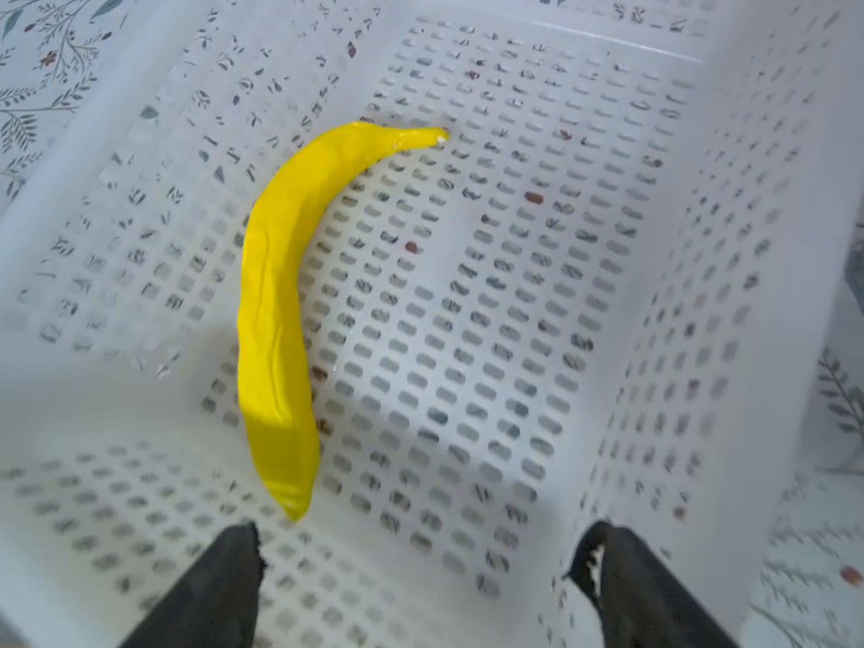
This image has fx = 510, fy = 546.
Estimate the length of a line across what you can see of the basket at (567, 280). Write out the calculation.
Actual span ≈ 26.9 cm
Opposite edges: (62, 139), (821, 339)
Apparent span = √((821 − 62)² + (339 − 139)²) = 785 px
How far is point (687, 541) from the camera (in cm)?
12.4
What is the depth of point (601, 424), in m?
0.228
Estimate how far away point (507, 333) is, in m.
0.254
